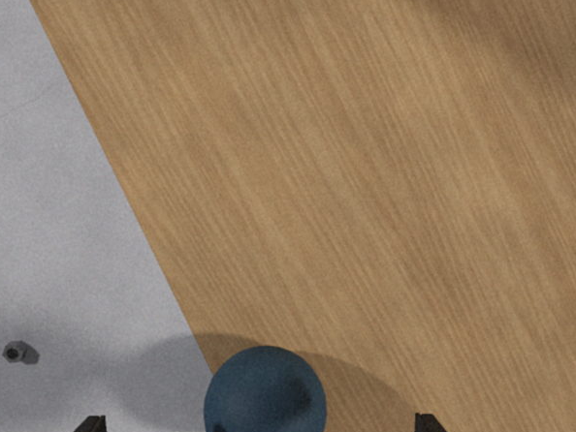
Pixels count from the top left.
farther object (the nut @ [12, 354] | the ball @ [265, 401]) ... nut
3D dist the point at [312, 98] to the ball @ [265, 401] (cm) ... 13
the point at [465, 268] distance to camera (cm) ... 24
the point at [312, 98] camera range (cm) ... 22
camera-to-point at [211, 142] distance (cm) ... 23
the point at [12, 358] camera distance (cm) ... 25
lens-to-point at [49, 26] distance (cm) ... 22
